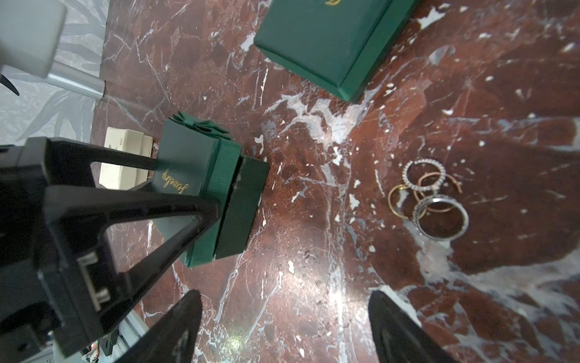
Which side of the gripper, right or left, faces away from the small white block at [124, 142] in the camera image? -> right
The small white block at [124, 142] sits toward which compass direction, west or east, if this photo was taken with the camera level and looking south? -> east
